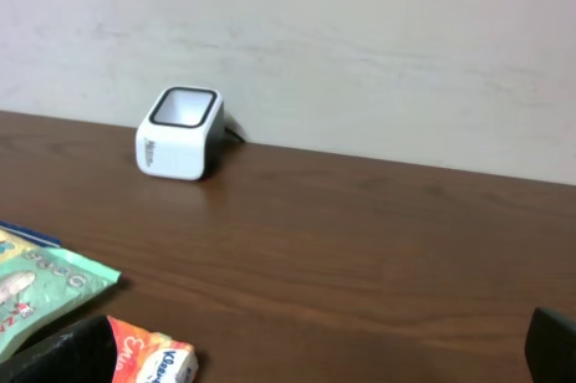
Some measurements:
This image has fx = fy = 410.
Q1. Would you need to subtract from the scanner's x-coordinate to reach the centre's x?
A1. no

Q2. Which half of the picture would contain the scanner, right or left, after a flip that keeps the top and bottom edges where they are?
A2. right

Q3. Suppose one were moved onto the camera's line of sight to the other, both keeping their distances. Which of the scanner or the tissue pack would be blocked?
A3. the scanner

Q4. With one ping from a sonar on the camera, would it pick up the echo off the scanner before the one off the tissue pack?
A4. no

